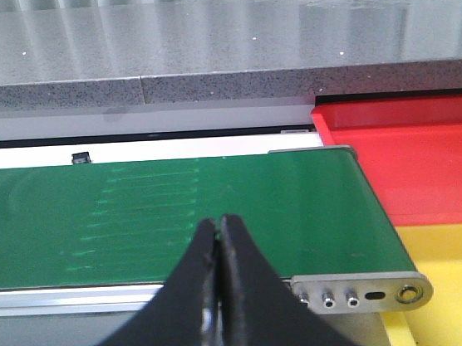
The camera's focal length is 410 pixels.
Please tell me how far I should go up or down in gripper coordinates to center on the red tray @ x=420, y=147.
Down 11.4 cm.
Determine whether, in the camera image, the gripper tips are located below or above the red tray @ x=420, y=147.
Below.
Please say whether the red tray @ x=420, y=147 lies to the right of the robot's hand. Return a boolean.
true
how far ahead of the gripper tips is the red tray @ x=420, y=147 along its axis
About 36.2 cm.
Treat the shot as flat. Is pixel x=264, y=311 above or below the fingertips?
Below.
